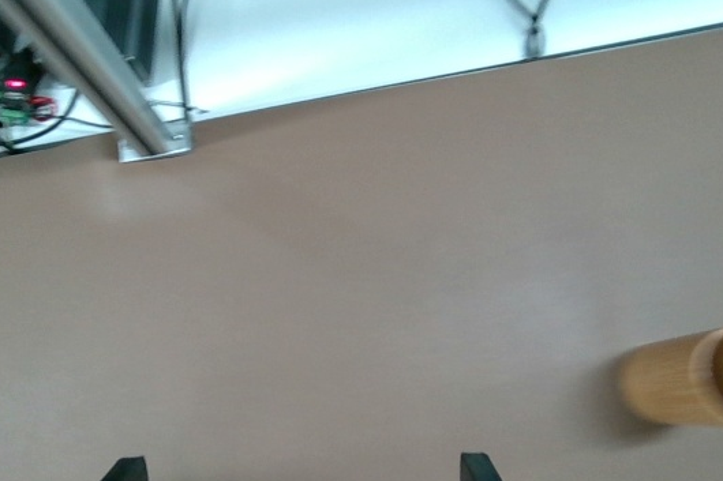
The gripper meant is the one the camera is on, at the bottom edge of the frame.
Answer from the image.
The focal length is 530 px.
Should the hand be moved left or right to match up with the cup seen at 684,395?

right

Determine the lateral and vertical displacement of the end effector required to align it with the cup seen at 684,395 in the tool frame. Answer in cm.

29.9 to the right and 7.4 down

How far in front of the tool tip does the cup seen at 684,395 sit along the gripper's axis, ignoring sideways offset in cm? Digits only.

26.1

